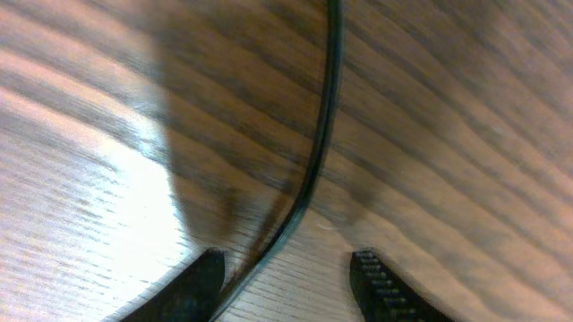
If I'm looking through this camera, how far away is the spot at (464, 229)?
~11.7 centimeters
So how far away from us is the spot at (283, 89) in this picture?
~8.6 centimeters
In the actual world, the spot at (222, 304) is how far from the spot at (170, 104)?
~7.9 centimeters
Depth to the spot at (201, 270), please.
~7.6 centimeters
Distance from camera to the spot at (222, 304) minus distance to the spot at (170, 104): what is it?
~3.0 centimeters
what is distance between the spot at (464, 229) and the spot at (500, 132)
~4.1 centimeters
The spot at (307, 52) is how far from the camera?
~8.3 centimeters
